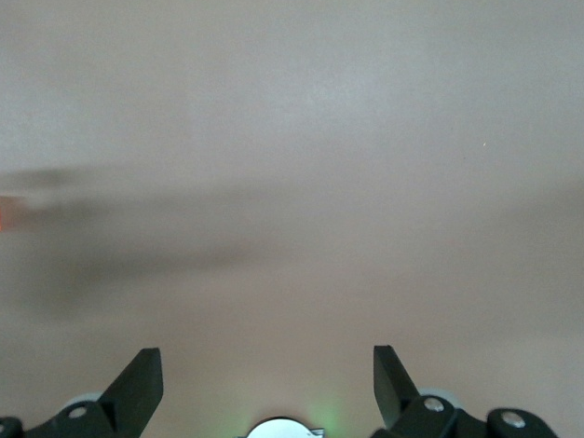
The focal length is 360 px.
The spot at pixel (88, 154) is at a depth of 24 inches.
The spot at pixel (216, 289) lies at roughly 27 inches from the camera.
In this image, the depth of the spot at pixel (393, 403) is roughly 5 inches.
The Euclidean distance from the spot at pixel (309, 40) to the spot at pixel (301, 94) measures 3 inches.
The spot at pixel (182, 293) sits 27 inches from the camera.
